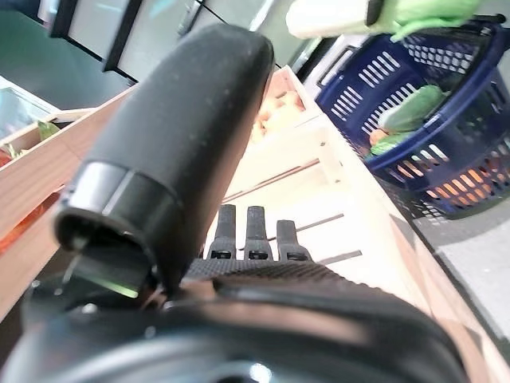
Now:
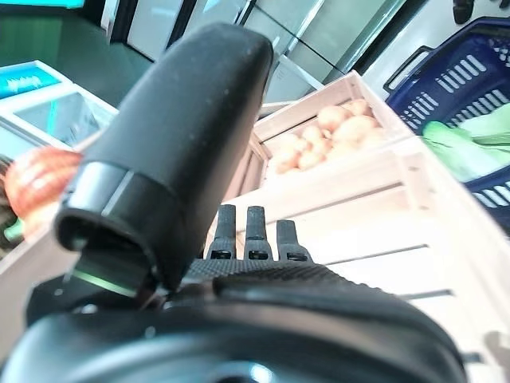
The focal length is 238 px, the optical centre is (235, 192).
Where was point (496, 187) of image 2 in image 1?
[404, 162]
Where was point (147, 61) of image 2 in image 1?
[91, 58]
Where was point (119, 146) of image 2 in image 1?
on the gripper
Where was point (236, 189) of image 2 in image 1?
hidden
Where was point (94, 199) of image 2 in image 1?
on the gripper
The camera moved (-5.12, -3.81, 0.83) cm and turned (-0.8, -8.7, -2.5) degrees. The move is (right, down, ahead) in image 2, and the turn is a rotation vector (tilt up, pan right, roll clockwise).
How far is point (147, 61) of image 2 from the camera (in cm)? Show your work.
In image 1: (91, 58)
Lens distortion: small
With the camera's turn undone = (91, 58) rotated by (0.8, 8.7, 2.5) degrees = (141, 59)
Parallax in x = 141 - 147 = -6 px, too small to triangulate
Depth by eye: about 210.6 cm
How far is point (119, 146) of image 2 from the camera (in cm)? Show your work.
In image 1: it moves with the camera, so can't triangulate
Depth by eye: about 5.6 cm
